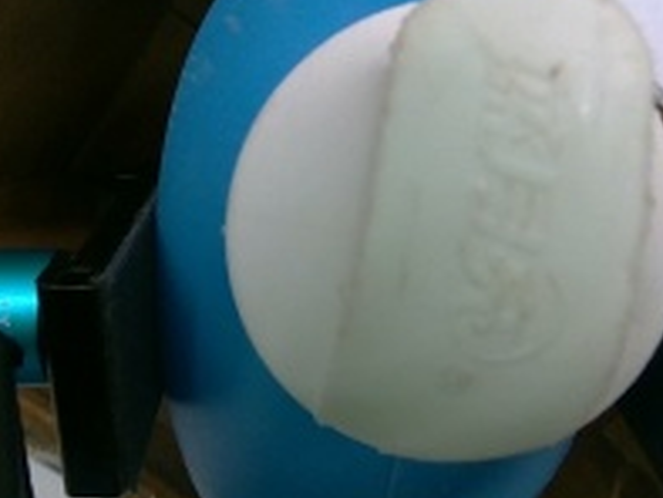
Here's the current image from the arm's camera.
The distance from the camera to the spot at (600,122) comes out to 0.061 meters.
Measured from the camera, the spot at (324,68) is 0.066 meters away.
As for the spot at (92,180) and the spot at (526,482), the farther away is the spot at (92,180).
